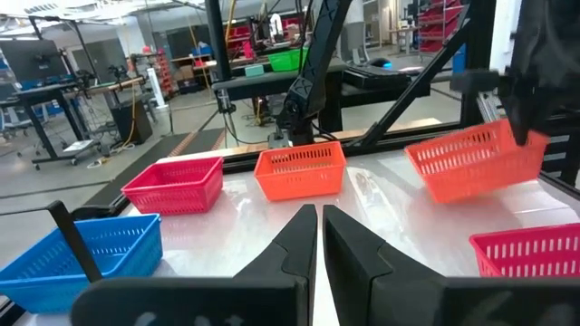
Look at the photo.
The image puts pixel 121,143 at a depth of 3.515 m.
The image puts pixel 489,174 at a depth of 0.396 m.
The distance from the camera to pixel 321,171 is 0.465 m.
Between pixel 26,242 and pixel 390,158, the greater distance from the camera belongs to pixel 26,242.
